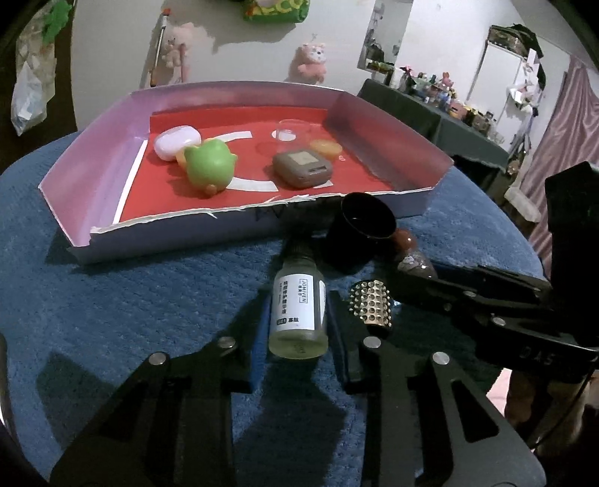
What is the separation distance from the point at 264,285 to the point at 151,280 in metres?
0.071

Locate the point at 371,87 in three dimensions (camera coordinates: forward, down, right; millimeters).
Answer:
(1185, -965, 476)

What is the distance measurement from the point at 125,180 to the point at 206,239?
133mm

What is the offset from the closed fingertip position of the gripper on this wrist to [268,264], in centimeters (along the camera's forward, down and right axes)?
(1.4, -1.9, -1.8)

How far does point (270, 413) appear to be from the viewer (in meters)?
0.086

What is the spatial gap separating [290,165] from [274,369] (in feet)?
0.534

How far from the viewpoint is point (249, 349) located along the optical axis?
73mm

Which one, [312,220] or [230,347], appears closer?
[230,347]

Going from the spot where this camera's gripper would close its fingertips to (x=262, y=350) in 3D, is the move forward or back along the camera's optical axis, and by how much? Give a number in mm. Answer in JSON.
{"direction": "back", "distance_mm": 47}

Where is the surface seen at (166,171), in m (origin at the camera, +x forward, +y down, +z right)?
(0.194, -0.066, -0.128)

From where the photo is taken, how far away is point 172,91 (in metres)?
0.218

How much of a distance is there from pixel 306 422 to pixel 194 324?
0.252 feet

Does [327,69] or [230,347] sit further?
[327,69]

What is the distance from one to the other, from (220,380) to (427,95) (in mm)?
1799

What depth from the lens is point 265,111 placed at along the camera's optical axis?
11.18 inches

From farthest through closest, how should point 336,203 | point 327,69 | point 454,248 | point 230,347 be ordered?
point 327,69 > point 454,248 > point 336,203 > point 230,347

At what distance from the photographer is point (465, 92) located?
1.414 meters

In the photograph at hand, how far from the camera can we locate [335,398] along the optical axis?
0.312 ft

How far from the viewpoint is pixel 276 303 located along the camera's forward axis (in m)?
0.106

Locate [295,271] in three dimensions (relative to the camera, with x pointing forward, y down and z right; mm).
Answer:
(117, 16, -1)

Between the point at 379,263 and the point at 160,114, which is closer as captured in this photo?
the point at 379,263

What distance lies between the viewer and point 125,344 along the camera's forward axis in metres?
0.089

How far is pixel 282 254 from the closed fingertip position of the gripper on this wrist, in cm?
3.4

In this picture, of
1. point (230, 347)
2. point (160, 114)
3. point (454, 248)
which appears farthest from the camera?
point (160, 114)

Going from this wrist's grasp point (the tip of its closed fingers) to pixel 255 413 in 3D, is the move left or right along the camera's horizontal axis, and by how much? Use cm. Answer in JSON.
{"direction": "left", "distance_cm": 1.9}

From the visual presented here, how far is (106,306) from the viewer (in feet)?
0.324

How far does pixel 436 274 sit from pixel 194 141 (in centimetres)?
24.7
